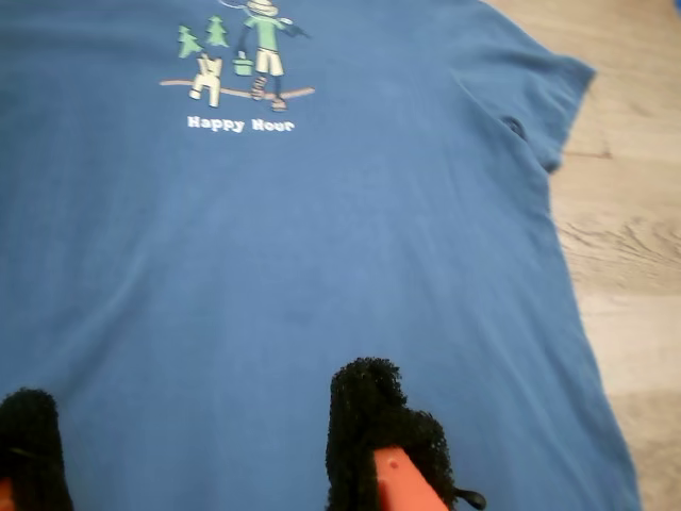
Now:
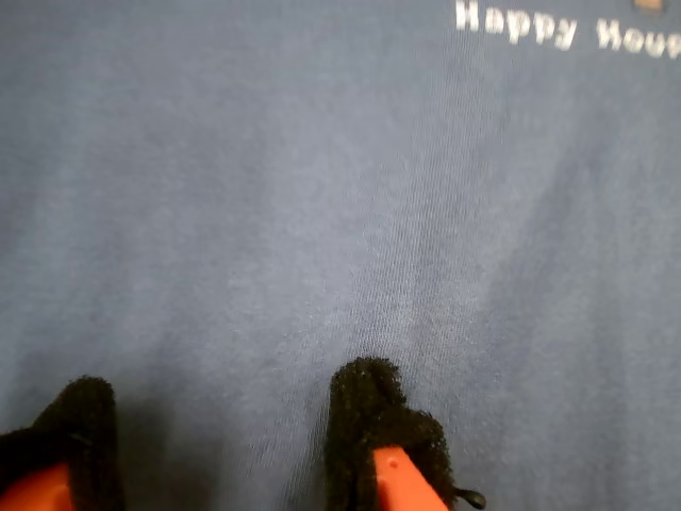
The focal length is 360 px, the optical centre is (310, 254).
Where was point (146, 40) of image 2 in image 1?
[51, 143]
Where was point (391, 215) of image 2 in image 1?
[162, 204]
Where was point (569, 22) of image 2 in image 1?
[241, 123]
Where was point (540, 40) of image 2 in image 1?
[227, 132]
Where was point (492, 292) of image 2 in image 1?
[201, 228]
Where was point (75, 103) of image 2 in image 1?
[21, 172]
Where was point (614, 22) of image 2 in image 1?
[262, 121]
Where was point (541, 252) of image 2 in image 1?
[221, 213]
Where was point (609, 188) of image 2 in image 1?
[250, 188]
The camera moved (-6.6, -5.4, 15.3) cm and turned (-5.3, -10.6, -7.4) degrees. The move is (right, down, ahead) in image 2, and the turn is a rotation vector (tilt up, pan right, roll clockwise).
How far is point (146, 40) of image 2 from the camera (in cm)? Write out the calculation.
Same point in image 1: (51, 143)
Lens distortion: small
With the camera's turn undone = (51, 143) rotated by (5.3, 10.6, 7.4) degrees = (151, 92)
Parallax in y = 92 − 40 = 52 px
Pixels from centre = 92 − 254 = -162 px
Depth = (focal length × move down − pixels from centre × move ahead) / parallax = (360 × (-5.4) − (-162) × 15.3) / 52 = (-1944 − (-2478.6)) / 52 = 534.6 / 52 = 10.3 cm
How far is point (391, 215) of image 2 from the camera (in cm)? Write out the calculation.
Same point in image 1: (162, 204)
Lens distortion: small
With the camera's turn undone = (162, 204) rotated by (5.3, 10.6, 7.4) degrees = (242, 159)
Parallax in x = 242 − 391 = -149 px
Pixels from centre = 242 − 310 = -68 px
Depth = (focal length × move right − pixels from centre × move ahead) / parallax = (360 × (-6.6) − (-68) × 15.3) / (-149) = (-2376 − (-1040.4)) / (-149) = -1335.6 / (-149) = 9.0 cm
